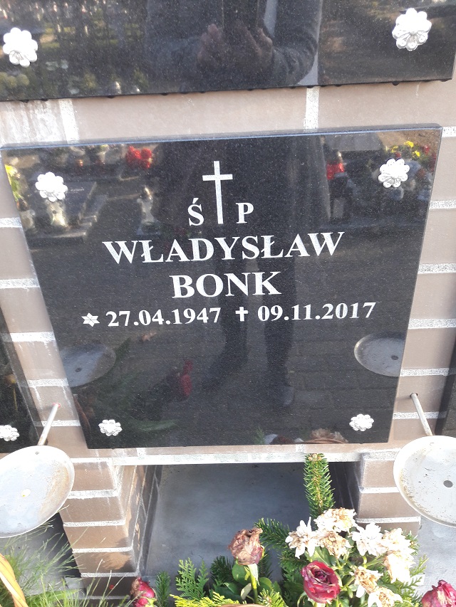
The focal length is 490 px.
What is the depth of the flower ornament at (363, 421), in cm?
69.7
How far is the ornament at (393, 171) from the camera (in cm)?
50.8
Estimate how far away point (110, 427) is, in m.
0.71
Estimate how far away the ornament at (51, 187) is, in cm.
52.3
